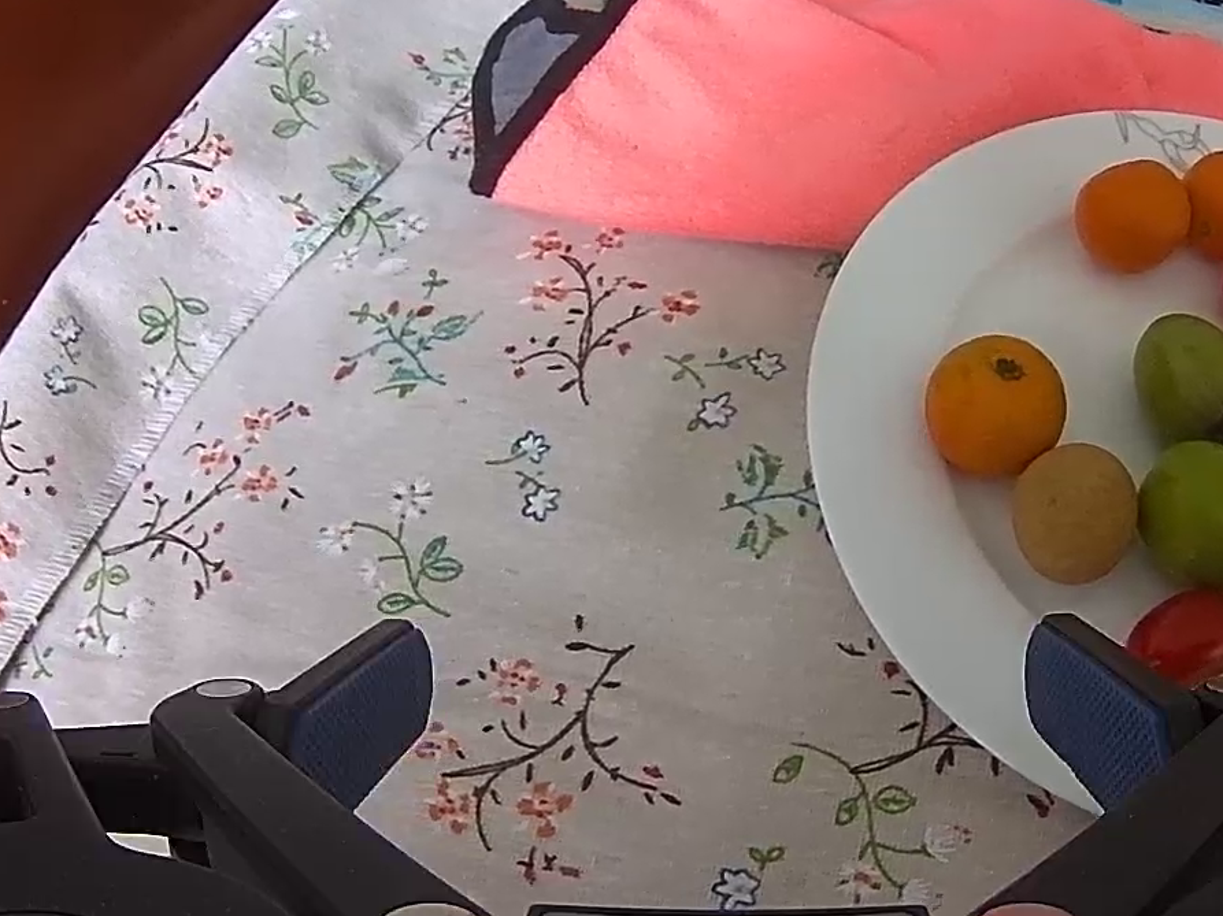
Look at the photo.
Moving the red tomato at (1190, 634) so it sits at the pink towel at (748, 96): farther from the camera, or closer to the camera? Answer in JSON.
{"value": "farther"}
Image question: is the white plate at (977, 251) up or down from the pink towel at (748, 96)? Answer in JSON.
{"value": "down"}
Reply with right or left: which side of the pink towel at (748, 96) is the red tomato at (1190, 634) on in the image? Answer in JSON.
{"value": "right"}
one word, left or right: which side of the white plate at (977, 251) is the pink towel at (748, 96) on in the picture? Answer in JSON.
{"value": "left"}
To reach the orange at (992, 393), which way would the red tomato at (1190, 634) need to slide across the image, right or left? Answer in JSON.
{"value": "left"}
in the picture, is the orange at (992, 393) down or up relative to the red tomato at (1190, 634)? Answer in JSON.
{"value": "up"}
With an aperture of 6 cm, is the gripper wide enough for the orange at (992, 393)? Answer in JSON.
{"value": true}
